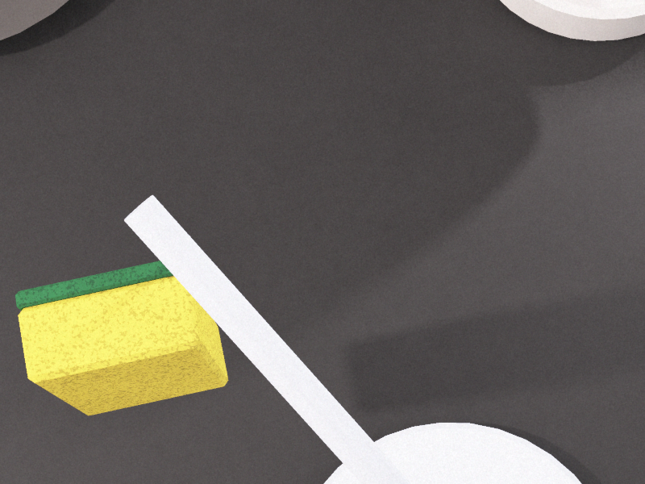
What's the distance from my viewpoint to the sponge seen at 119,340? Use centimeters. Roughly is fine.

45

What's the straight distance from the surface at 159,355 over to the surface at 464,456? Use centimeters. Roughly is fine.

22

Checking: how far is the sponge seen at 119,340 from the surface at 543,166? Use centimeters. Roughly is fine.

30

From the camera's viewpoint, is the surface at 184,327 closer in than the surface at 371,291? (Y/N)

Y

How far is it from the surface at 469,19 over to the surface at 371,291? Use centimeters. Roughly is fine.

15

